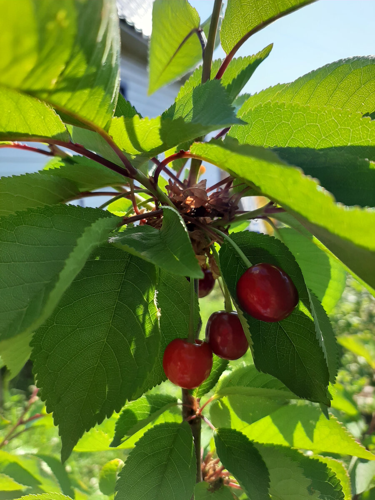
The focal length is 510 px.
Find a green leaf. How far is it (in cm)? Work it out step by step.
Position in the image: (98, 343)
Edge pixels: (62, 458), (129, 254)
Size in pixels = √((129 - 62)² + (458 - 254)²) = 215 px
Physical size ≈ 7.4 cm
Distance = focal length · physical size / size in pixels = 510 · 7.4 / 215 = 17.6 cm
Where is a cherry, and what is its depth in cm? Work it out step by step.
Position in the image: (266, 292)
Edge pixels: (242, 275), (292, 310)
Size in pixels = √((292 - 242)² + (310 - 275)²) = 61 px
Physical size ≈ 2.1 cm
Distance = focal length · physical size / size in pixels = 510 · 2.1 / 61 = 17.6 cm
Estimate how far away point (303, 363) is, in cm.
18.4
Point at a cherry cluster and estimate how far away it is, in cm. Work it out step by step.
Position in the image: (227, 325)
Edge pixels: (169, 379), (285, 272)
Size in pixels = √((285 - 169)² + (379 - 272)²) = 158 px
Physical size ≈ 6.0 cm
Distance = focal length · physical size / size in pixels = 510 · 6.0 / 158 = 19.4 cm
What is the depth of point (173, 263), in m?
0.144
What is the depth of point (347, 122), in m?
0.159
